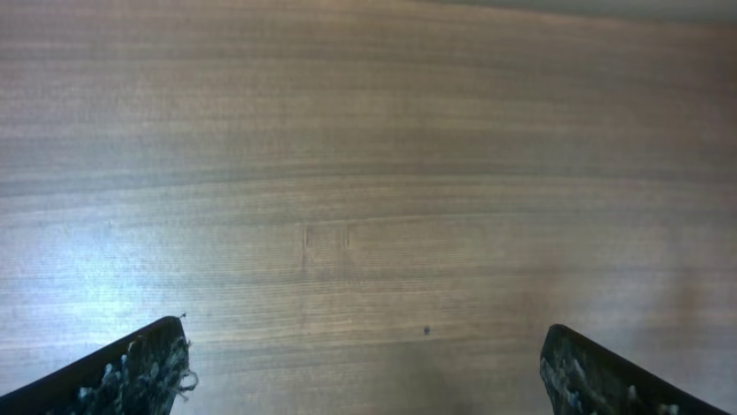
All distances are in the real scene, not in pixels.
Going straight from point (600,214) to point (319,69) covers 331 millimetres.
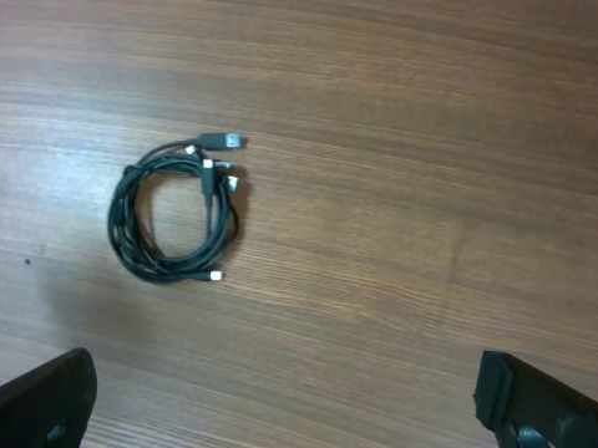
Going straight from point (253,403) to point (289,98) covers 278 millimetres.
